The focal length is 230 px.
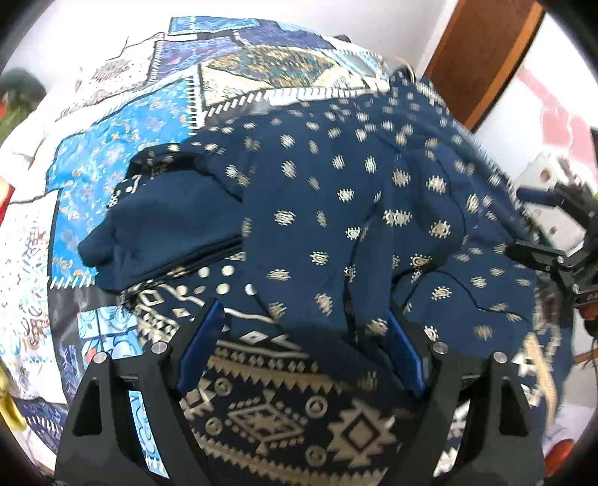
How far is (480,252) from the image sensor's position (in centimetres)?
13.0

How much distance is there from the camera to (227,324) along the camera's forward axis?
135mm

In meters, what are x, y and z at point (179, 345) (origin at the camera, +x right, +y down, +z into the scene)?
(-0.049, 0.043, 0.077)

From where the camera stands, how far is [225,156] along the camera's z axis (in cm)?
18.5

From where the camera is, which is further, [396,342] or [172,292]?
[172,292]

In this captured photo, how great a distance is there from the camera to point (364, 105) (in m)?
0.21

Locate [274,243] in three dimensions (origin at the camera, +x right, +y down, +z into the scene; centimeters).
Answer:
(-1.5, 0.1, 13.7)

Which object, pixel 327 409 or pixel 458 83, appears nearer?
pixel 327 409

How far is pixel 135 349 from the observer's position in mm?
154

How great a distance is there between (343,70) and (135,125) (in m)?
0.34

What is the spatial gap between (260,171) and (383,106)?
0.17 m

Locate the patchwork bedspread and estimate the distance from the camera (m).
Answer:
(123, 123), 0.225 m

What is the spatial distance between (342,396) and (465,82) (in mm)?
2232

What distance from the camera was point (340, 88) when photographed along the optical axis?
0.28m

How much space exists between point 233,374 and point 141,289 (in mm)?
99

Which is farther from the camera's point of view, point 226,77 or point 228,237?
point 226,77

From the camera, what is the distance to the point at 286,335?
0.12 metres

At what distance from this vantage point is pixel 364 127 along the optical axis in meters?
0.19
